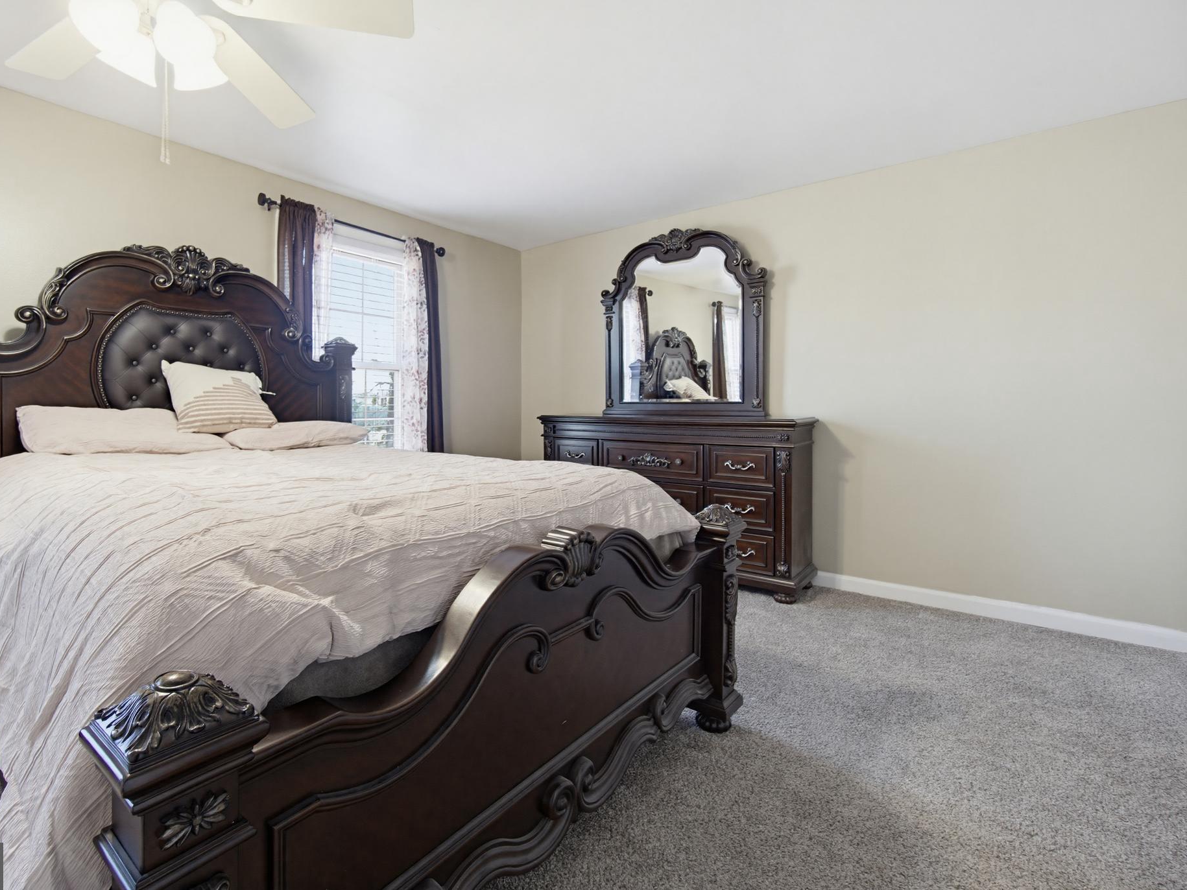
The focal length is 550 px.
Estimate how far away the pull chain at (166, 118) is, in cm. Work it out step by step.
Edges: (165, 61), (165, 164)
Actual size: about 26.5 cm
Size in pixels = 164 - 61 = 103 px
Depth = focal length * actual size / size in pixels = 550 * 26.5 / 103 = 141.5 cm
